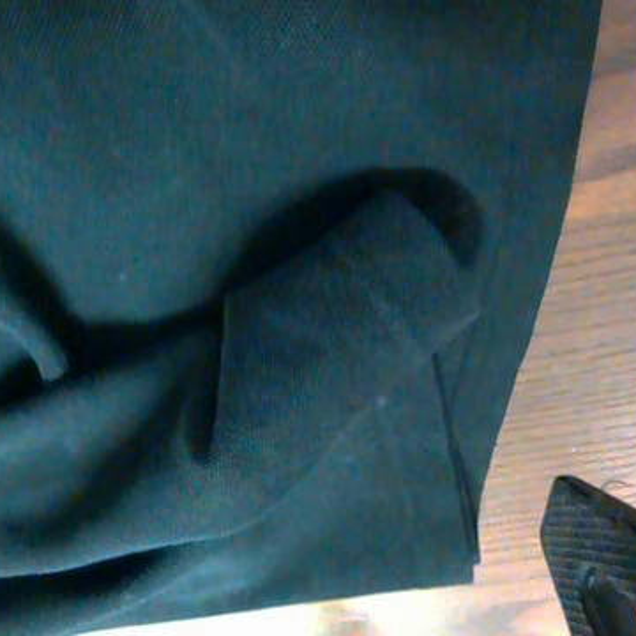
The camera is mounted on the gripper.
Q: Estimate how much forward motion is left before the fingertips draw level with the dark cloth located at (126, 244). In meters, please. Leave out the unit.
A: 0.062
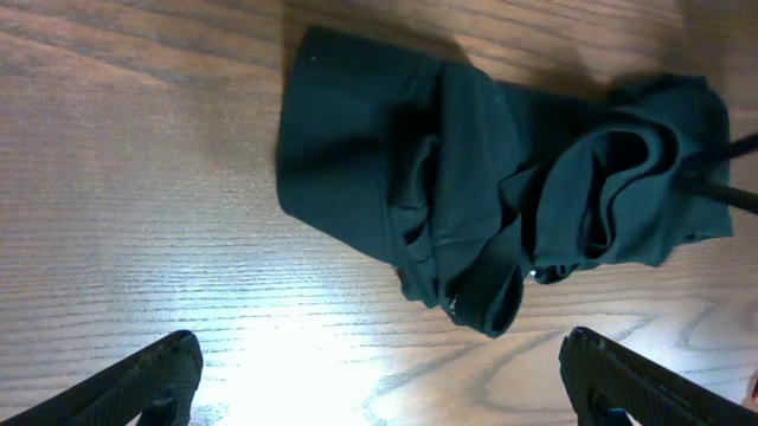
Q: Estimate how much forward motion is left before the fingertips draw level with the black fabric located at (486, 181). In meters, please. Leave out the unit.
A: 0.143
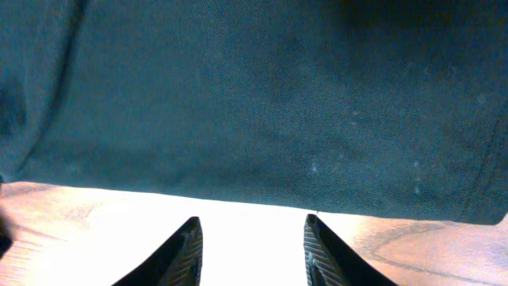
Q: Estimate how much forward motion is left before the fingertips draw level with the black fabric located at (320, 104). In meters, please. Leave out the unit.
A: 0.063
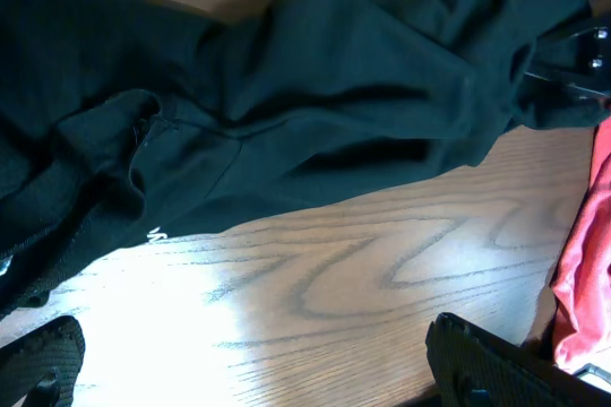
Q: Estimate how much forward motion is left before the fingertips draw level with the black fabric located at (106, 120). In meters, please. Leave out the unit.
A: 0.126
